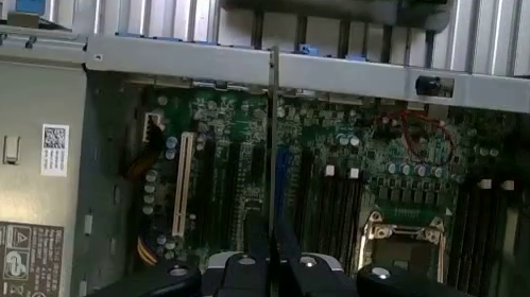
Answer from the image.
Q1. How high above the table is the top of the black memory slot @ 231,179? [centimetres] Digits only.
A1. 2.1

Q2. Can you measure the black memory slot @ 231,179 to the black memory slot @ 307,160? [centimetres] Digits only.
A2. 6.7

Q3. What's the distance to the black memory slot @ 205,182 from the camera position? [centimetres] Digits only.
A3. 35.8

